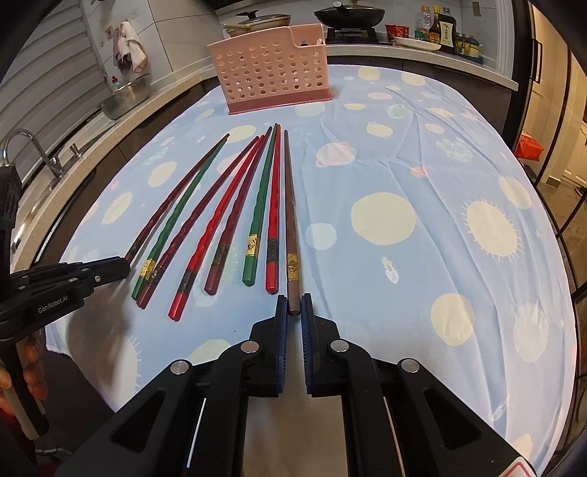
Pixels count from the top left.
The camera is separated from the spot at pixel (297, 396) by 104 millimeters.
The distance from the camera to the spot at pixel (190, 272) is 158 millimeters.
The camera sees the spot at pixel (165, 391) at a depth of 49 millimeters.
Relative to the camera, the spot at pixel (469, 176) sits at a depth of 178 millimeters.
From where the picture was taken, the spot at pixel (349, 135) is about 240 millimeters away.
From where the picture was taken, the spot at pixel (377, 290) is about 133 millimeters away.
Straight-line distance, the spot at pixel (190, 272) to the spot at pixel (165, 391): 119 millimeters.
